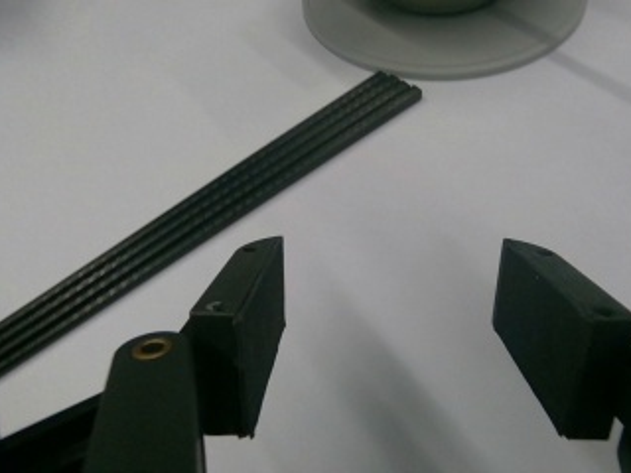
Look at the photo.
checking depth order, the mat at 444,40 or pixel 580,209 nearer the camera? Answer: pixel 580,209
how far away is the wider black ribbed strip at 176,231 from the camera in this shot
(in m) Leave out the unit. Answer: 0.180
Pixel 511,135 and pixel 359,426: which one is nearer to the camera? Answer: pixel 359,426
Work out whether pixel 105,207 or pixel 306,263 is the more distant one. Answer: pixel 105,207
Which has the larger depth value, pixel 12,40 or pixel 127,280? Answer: pixel 12,40
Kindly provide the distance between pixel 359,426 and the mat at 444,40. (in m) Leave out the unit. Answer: 0.188
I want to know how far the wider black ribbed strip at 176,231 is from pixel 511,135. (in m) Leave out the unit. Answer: 0.149
